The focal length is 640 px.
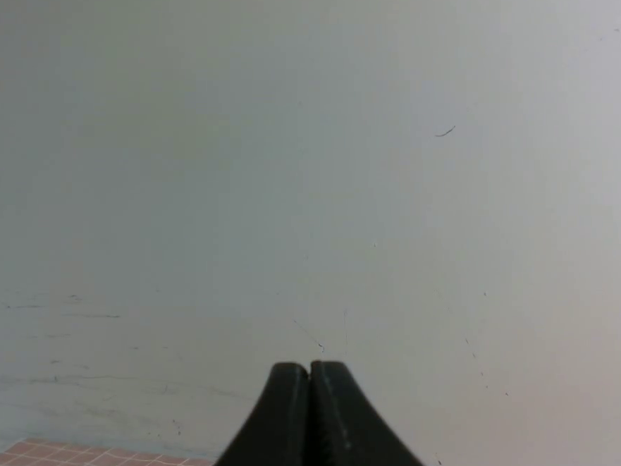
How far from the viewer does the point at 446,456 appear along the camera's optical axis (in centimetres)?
70.3

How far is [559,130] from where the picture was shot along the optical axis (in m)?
0.635

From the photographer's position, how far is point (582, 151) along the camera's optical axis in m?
0.634

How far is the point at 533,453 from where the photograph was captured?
68.7 cm

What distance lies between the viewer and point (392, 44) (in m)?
0.653

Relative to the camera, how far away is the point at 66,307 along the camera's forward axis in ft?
2.515

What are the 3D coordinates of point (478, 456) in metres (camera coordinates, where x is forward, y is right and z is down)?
(0.697, 0.181, 0.242)

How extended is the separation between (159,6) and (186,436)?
1.622ft

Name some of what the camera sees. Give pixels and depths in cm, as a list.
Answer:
- cloth [77, 462]: 73.9 cm

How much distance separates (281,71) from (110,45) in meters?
0.199

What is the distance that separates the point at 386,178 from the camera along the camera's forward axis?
671 millimetres

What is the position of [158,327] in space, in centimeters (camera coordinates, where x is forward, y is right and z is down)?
(74.7, -18.0, 11.2)

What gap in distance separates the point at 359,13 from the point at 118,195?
0.334 meters

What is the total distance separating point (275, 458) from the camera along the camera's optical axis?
8.1 centimetres

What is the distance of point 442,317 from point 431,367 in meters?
0.057
